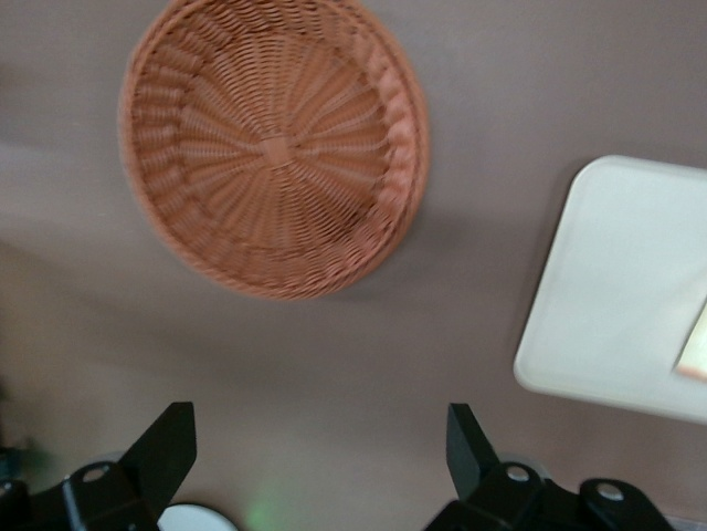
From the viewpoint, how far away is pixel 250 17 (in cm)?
38.6

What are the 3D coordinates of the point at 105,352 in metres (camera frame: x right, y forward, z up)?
(-0.327, 0.555, -0.105)

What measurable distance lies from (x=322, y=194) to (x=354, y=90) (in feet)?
0.35

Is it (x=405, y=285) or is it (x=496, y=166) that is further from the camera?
(x=405, y=285)

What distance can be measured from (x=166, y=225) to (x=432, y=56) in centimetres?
31.1

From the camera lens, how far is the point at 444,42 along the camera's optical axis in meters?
0.40

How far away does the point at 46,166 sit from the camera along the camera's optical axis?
1.576 ft

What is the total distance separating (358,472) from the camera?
1.898ft

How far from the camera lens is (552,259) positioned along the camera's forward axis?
1.493ft

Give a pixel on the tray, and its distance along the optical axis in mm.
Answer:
[618, 299], 463 mm

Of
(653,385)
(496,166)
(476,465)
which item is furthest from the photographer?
(653,385)

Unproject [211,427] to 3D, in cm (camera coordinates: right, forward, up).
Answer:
(-19.6, 57.8, -21.1)

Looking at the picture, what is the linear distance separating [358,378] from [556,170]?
322mm

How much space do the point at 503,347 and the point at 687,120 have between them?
0.29m

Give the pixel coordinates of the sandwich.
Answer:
(696, 352)

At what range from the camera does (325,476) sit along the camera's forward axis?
1.922 feet

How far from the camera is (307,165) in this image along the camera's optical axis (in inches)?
17.27

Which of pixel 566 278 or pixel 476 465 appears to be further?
pixel 566 278

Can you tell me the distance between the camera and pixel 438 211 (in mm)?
453
